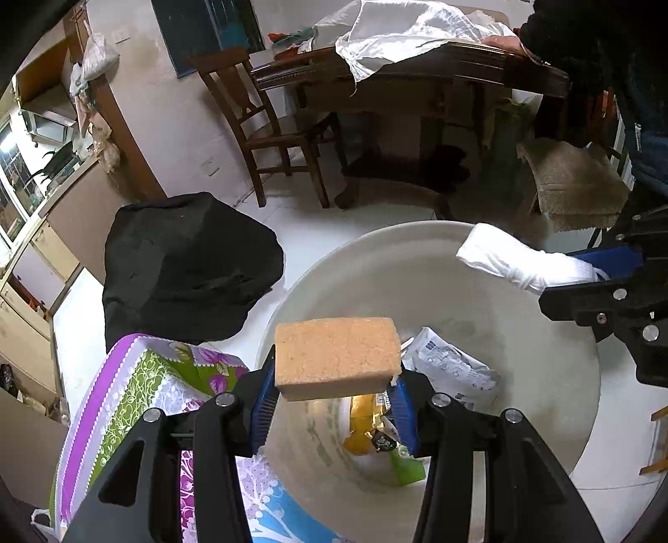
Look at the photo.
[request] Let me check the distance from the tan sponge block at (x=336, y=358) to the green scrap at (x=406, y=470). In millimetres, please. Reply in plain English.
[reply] Measured point to point, the tan sponge block at (x=336, y=358) and the green scrap at (x=406, y=470) are 263mm apart.
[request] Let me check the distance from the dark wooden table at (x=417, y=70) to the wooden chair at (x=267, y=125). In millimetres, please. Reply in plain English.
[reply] Measured point to point, the dark wooden table at (x=417, y=70) and the wooden chair at (x=267, y=125) are 1057mm apart.
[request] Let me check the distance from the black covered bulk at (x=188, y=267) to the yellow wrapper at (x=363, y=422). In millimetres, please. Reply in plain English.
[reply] Measured point to point, the black covered bulk at (x=188, y=267) and the yellow wrapper at (x=363, y=422) are 779mm apart.
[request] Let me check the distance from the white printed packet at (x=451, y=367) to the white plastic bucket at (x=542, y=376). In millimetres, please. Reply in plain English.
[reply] Measured point to point, the white printed packet at (x=451, y=367) and the white plastic bucket at (x=542, y=376) are 121mm apart.
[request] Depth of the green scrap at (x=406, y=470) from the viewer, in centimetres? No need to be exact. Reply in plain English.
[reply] The green scrap at (x=406, y=470) has a depth from the camera of 24cm.
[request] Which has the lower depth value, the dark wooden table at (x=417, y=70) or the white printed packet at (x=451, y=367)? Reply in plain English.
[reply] When the dark wooden table at (x=417, y=70) and the white printed packet at (x=451, y=367) are compared by distance to the camera, the closer is the white printed packet.
